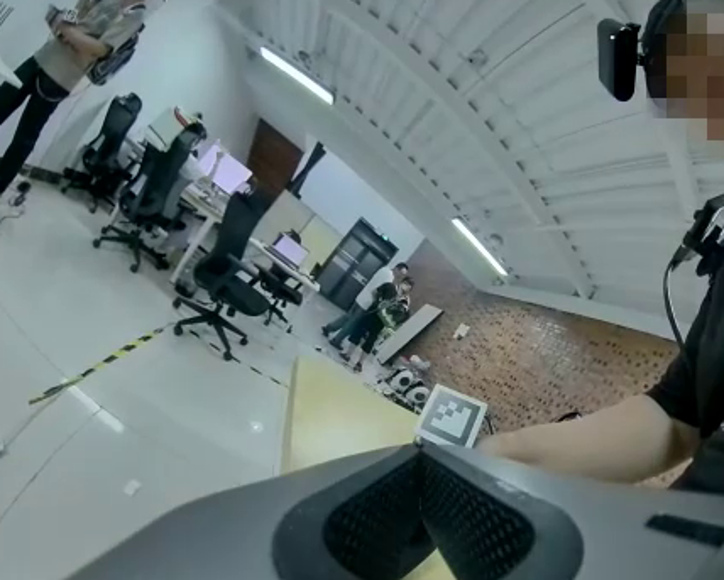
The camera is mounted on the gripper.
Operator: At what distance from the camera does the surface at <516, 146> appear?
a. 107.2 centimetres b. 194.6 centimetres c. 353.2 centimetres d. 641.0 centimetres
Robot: b. 194.6 centimetres
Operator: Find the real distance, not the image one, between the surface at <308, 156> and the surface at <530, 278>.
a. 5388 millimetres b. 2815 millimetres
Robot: a. 5388 millimetres
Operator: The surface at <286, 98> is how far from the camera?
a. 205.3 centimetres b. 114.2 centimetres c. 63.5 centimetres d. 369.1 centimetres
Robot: d. 369.1 centimetres
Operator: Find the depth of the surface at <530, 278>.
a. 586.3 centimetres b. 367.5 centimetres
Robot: b. 367.5 centimetres
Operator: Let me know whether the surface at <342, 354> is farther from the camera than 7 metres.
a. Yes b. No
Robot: b. No
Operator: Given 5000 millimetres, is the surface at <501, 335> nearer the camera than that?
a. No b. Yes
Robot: b. Yes
